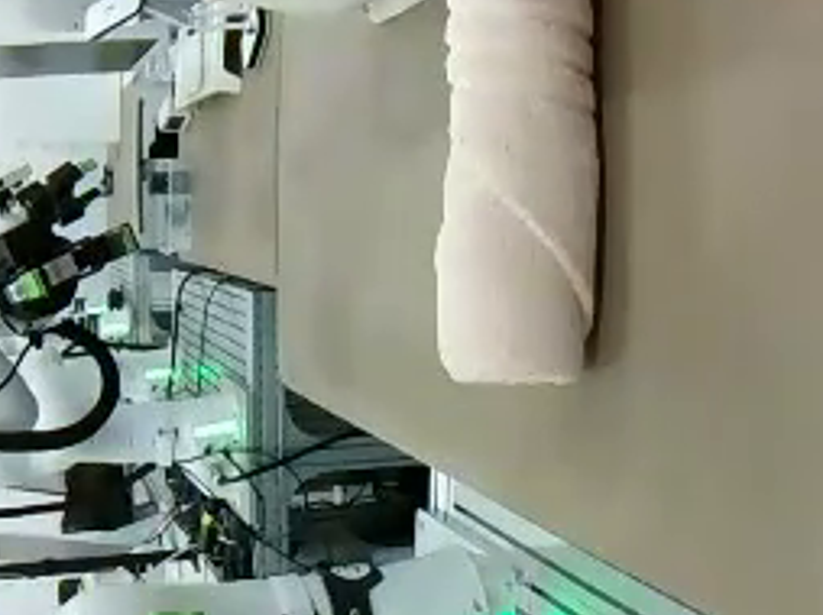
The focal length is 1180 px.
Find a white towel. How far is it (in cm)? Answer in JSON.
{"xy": [520, 56], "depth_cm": 53.6}
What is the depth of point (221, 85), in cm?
236.7
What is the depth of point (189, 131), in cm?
294.5
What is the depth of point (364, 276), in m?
0.919
